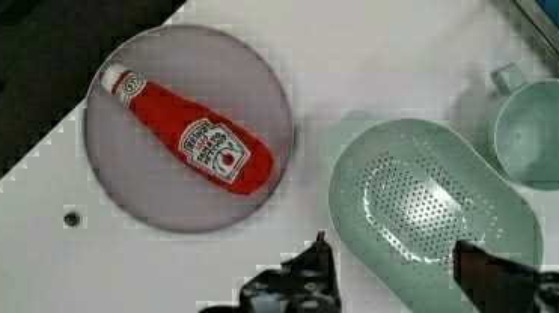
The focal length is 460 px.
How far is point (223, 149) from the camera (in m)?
0.50
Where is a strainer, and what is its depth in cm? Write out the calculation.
Position in the image: (421, 197)
Endpoints: (376, 274), (485, 163)
Apparent size = sqrt((485 - 376)**2 + (274 - 163)**2) = 156 px
Real size ~ 17.0 cm
Depth = focal length * real size / apparent size = 460 * 17.0 / 156 = 50.1 cm
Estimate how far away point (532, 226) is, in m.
0.50
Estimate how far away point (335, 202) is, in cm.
52.0
